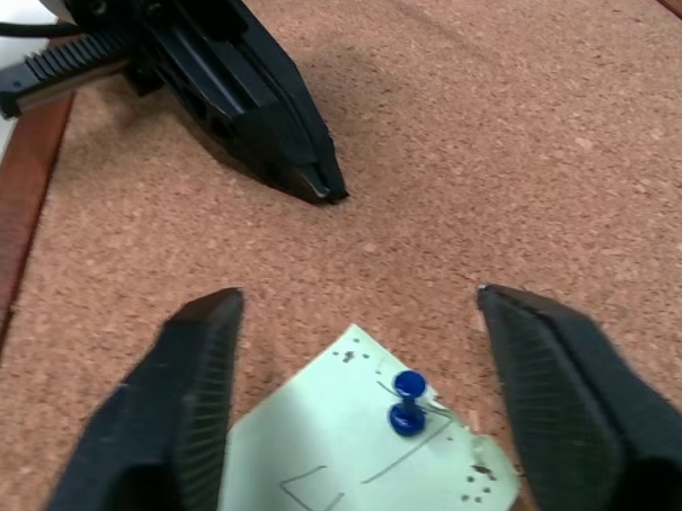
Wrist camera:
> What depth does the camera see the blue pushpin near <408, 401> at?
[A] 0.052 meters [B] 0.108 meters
[B]
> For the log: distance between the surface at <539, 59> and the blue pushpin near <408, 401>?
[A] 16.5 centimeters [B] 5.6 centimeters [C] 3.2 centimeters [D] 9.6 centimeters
[A]
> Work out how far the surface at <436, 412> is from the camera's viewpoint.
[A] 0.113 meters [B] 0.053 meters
[A]
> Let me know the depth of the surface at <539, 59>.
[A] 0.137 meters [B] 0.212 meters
[B]
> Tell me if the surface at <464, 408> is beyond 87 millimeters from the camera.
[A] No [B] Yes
[B]
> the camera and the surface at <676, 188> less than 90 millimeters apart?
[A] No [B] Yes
[A]
